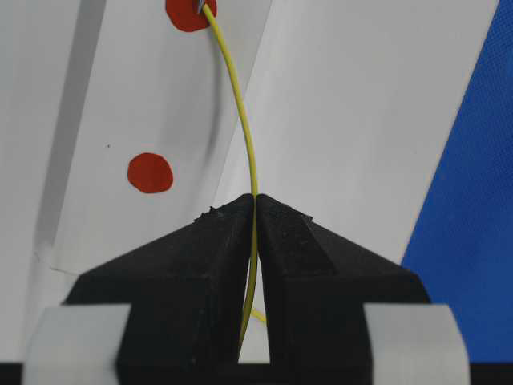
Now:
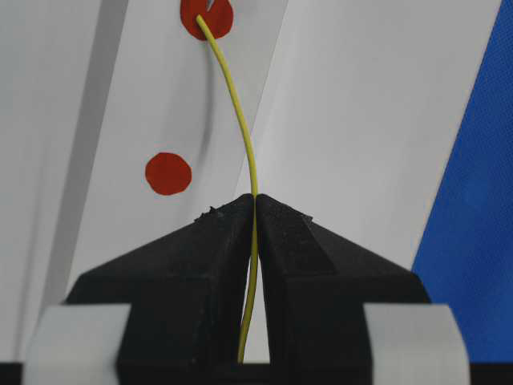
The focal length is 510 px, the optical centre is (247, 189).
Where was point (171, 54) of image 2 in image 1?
out of view
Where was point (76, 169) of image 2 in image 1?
[89, 11]
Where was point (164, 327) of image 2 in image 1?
on the gripper
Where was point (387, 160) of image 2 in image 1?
[422, 17]
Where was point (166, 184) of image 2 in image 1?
[188, 17]
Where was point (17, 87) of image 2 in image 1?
out of view
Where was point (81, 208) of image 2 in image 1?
[95, 45]
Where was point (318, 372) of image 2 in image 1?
on the gripper
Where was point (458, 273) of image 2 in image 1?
[491, 150]
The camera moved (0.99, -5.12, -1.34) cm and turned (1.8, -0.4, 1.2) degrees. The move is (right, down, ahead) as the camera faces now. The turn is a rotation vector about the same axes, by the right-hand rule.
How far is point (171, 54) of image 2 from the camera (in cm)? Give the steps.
In image 1: out of view, so can't triangulate
Depth by eye: about 18.3 cm
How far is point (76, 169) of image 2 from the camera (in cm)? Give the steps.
In image 1: (89, 11)
Lens distortion: small
Corrected for the turn = (89, 11) rotated by (-1.8, 0.4, -1.2) degrees = (91, 32)
Disparity in y = 32 - 169 = -137 px
Pixels from centre = 32 - 189 = -157 px
Depth = (focal length * move down - pixels from centre * move ahead) / disparity = (510 * (-5.12) - (-157) * (-1.34)) / (-137) = (-2611.2 - 210.38) / (-137) = -2821.58 / (-137) = 20.6 cm
